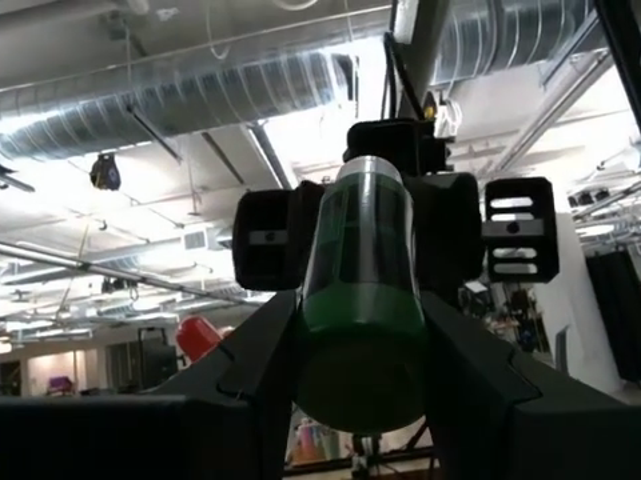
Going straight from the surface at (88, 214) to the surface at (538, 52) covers 4.07 metres.
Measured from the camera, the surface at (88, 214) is 4.26 metres away.
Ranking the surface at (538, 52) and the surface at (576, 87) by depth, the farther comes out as the surface at (576, 87).
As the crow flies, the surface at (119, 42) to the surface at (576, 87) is 2.90 metres.
